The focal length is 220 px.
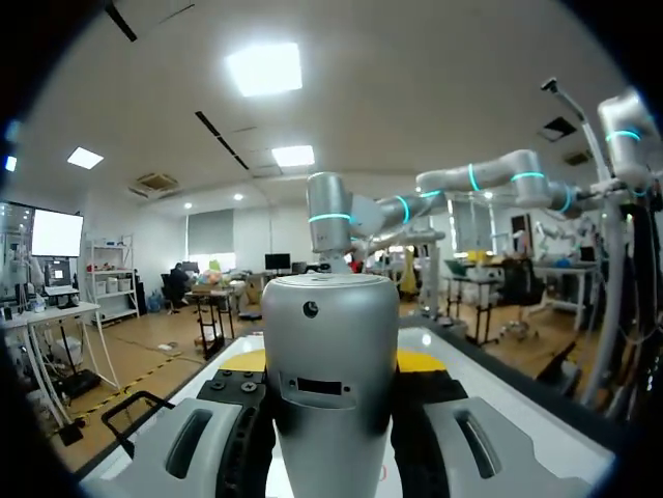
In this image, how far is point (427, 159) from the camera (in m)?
3.311

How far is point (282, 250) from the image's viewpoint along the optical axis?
4891mm

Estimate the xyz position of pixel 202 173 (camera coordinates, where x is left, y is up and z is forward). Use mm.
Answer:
(2369, 1464, 3163)

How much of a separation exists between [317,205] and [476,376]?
0.497 m

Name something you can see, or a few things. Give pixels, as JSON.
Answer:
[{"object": "probe", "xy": [329, 385]}]

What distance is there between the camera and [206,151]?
2.506 metres

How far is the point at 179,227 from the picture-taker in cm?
464.4

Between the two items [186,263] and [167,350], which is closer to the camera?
[167,350]

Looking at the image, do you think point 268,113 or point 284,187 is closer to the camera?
point 268,113

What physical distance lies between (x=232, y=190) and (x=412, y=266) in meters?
4.046

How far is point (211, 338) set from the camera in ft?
7.180

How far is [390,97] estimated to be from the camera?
71.89 inches

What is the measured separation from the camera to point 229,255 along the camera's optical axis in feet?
15.483

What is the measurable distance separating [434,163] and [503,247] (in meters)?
2.730

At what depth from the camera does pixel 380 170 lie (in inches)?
152.58

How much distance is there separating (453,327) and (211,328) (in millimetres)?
3078

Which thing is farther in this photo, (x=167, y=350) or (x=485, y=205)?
(x=485, y=205)

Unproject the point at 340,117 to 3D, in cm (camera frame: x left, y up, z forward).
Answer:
(-4.5, 164.6, 223.5)
